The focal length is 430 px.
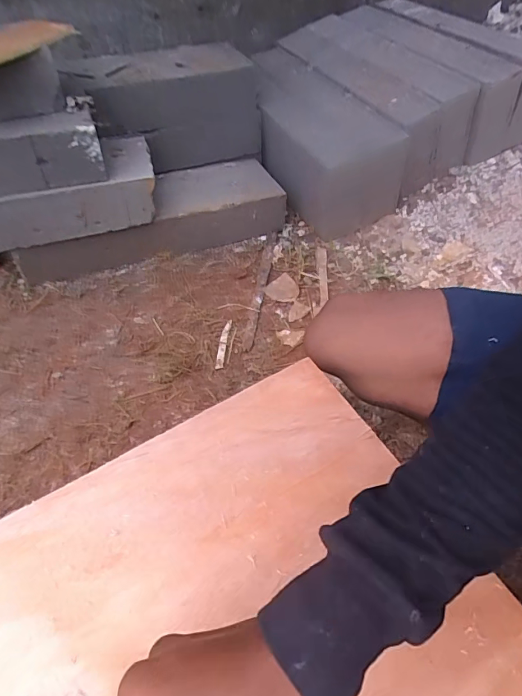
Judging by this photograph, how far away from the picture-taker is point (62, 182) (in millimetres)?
777

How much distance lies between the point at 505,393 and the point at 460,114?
0.931 metres

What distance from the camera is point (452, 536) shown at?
0.217m

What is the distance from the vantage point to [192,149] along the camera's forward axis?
1044 mm

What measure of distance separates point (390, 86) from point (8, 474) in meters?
1.035

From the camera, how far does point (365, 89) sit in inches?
36.87

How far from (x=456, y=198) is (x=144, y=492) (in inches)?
37.39

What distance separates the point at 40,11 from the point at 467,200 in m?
1.096

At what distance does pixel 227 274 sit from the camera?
36.72 inches

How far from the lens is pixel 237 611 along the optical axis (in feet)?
1.153

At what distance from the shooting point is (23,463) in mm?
647

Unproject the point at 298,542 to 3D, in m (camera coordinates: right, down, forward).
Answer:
(0.033, 0.172, 0.384)

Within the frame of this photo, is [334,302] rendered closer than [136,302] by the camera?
Yes

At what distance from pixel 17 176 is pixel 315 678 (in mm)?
835

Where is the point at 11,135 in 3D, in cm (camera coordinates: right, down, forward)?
(-40.3, -34.3, 70.0)

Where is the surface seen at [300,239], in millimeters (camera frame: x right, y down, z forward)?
(92, -256, 1027)

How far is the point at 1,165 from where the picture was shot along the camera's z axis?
2.386ft

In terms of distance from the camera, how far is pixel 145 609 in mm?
353

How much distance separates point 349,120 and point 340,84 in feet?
0.315

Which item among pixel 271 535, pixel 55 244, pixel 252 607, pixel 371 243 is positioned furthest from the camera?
pixel 371 243

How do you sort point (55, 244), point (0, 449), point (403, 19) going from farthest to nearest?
point (403, 19), point (55, 244), point (0, 449)

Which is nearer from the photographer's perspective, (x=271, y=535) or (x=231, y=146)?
(x=271, y=535)

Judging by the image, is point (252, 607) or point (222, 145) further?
point (222, 145)
